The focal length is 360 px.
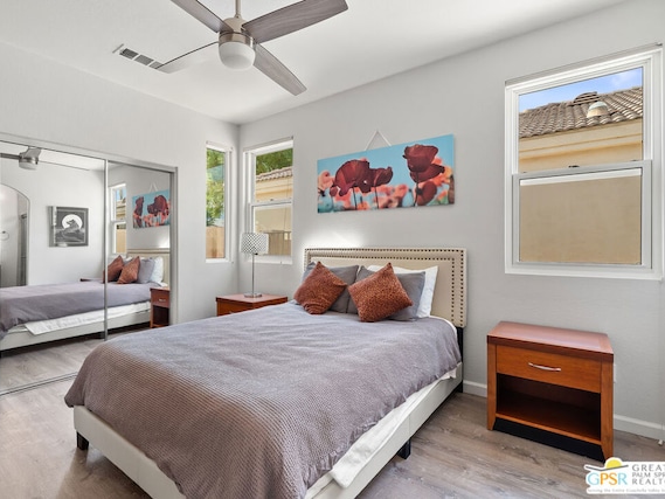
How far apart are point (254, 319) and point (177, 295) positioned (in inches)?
69.4

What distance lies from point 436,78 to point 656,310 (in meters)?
2.30

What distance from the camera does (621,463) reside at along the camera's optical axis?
2056 millimetres

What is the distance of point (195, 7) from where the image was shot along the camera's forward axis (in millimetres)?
1679

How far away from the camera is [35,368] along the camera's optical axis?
3056mm

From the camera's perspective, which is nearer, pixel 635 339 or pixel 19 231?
pixel 635 339

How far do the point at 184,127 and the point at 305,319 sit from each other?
109 inches

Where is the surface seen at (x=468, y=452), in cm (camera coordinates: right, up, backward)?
(78, -117, -213)

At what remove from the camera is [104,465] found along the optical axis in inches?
75.5

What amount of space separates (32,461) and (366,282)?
234 centimetres

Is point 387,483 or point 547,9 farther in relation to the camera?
point 547,9

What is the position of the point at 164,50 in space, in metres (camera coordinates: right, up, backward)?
(-1.36, 1.60, -2.87)

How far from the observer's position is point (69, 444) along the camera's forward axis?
210 cm

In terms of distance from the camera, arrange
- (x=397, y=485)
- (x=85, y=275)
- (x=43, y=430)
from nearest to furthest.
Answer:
(x=397, y=485) → (x=43, y=430) → (x=85, y=275)

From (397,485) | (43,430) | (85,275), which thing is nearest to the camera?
(397,485)

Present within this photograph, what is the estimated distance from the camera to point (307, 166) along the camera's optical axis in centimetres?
403

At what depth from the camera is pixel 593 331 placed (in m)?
2.51

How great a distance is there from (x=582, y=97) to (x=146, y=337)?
11.0 ft

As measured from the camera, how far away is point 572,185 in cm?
267

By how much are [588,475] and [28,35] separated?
461 cm

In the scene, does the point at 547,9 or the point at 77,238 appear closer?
the point at 547,9

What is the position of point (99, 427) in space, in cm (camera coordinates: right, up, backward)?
(-119, -91, -180)

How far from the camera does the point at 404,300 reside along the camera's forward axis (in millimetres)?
2690
